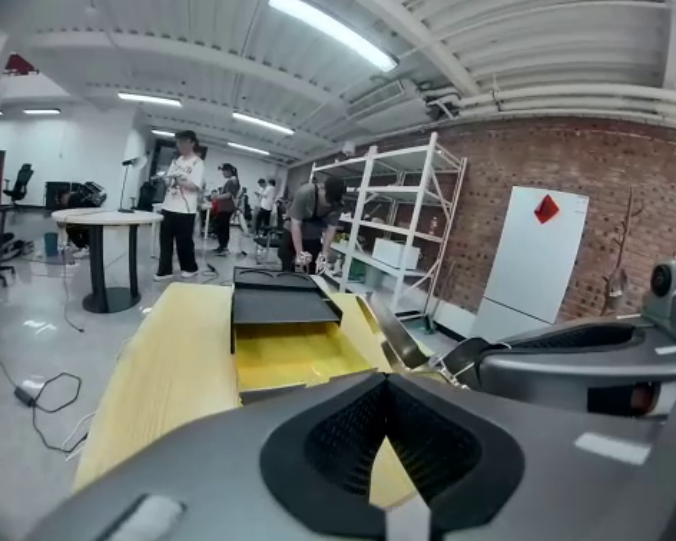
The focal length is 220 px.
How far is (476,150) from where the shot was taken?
4.45 meters

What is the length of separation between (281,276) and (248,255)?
8.44 meters

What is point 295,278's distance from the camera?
4.328ft

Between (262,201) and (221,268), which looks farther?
(262,201)

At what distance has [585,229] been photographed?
238.9 centimetres

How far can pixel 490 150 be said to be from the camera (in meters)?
4.11

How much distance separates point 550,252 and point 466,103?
13.695 feet

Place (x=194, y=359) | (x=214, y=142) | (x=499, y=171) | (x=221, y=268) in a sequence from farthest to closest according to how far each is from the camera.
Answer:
(x=214, y=142), (x=221, y=268), (x=499, y=171), (x=194, y=359)

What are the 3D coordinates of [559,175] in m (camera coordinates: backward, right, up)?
(-2.791, 4.447, 2.087)

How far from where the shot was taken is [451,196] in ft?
16.53

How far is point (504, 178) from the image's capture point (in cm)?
386.2

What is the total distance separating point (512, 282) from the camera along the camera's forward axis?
2.68 metres

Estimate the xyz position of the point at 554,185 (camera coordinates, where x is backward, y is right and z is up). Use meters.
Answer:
(-2.895, 4.378, 1.869)

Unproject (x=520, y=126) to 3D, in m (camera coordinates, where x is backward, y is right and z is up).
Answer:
(-3.400, 4.129, 3.570)

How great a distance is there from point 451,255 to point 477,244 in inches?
30.13

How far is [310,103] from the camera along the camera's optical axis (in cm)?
777.9

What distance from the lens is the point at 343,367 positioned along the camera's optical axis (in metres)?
0.83

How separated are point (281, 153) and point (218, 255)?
8.44 m

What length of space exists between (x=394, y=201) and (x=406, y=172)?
1029 millimetres

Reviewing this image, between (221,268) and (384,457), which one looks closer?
(384,457)

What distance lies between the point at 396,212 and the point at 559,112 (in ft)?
17.45

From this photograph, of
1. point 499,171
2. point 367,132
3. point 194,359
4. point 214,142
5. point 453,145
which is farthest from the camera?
point 214,142

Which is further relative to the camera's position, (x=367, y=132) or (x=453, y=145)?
(x=367, y=132)
